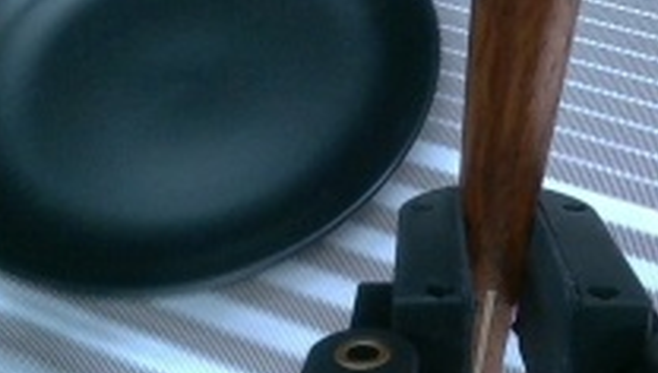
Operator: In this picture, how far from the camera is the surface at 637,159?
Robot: 26.7 centimetres.
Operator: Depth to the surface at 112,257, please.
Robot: 25.8 centimetres.
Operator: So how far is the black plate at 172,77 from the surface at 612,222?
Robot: 19.4 centimetres.
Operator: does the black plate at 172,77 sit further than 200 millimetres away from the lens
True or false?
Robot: True.
